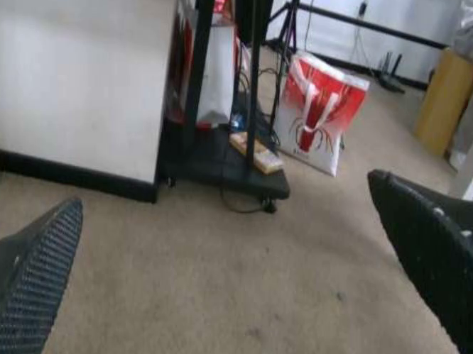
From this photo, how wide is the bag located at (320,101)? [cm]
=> 26.4 cm, roughly.
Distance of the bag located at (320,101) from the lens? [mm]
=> Estimated at 1292 mm.
